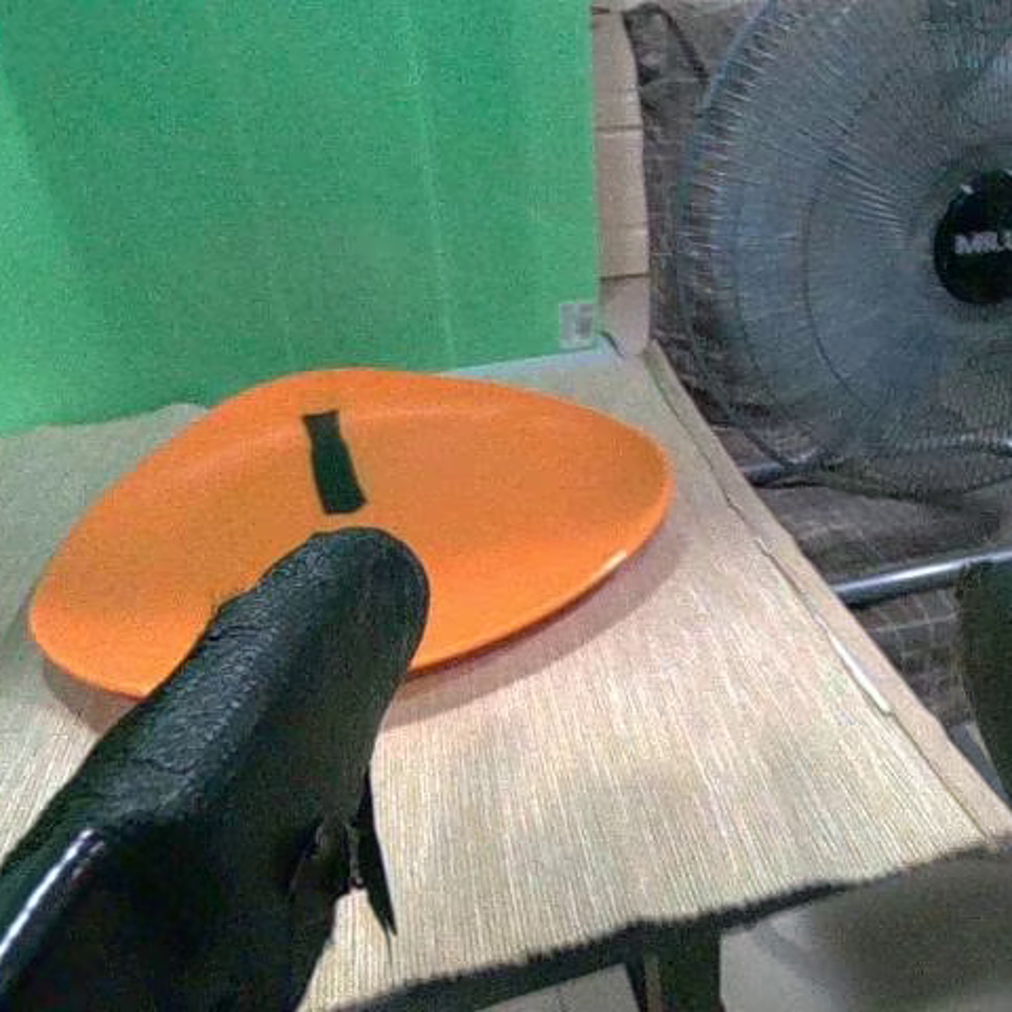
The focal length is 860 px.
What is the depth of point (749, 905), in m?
0.20
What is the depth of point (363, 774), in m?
0.09
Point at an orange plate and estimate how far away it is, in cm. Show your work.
Location: (157, 547)
Edges: (61, 549), (669, 489)
Apparent span = sqrt((669 - 61)**2 + (549 - 489)**2) = 611 px
Real span ~ 23.0 cm
Distance from the camera = focal length * real span / apparent span = 860 * 23.0 / 611 = 32.4 cm
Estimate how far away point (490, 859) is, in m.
0.22
